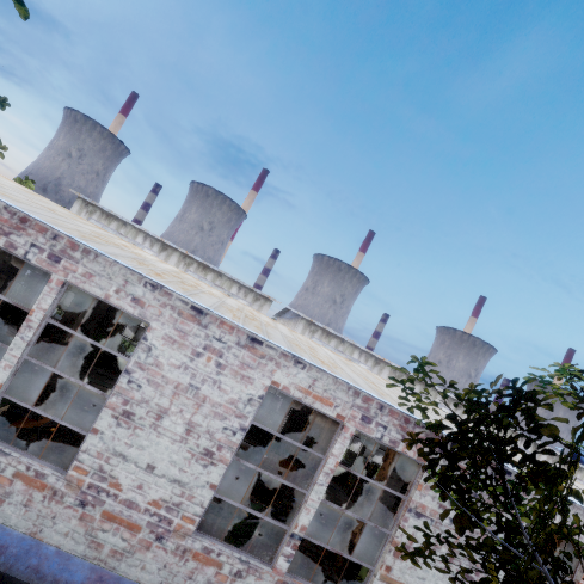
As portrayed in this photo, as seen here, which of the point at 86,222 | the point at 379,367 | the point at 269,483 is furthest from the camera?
the point at 379,367

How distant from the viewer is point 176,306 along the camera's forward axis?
725 centimetres

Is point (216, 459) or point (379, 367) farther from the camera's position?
point (379, 367)

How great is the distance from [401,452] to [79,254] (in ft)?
24.2

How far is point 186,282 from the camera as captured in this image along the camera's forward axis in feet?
32.7

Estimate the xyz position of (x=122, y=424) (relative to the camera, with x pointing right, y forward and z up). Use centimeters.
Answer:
(-315, 692, -248)

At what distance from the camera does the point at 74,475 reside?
265 inches

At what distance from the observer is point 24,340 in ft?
22.2

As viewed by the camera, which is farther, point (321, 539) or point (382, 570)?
point (321, 539)

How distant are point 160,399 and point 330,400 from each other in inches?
129

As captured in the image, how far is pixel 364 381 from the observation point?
30.5 ft

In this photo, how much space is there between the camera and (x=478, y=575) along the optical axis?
7.78 metres

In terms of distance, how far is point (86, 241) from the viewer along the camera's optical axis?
23.9ft

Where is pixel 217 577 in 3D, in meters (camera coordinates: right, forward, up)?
(-1.41, 6.97, -5.42)

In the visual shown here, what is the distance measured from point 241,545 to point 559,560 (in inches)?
251

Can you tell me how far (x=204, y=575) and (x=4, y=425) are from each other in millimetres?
5259

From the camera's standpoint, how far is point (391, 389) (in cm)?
1091

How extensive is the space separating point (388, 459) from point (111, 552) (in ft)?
24.7

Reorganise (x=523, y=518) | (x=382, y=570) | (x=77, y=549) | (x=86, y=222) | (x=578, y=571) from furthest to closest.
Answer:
(x=86, y=222), (x=578, y=571), (x=382, y=570), (x=77, y=549), (x=523, y=518)

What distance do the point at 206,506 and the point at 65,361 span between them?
12.6 meters

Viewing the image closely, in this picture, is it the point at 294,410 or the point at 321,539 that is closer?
the point at 321,539

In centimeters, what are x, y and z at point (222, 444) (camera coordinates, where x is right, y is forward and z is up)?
(-133, 717, -295)

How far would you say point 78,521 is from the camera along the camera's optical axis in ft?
21.9
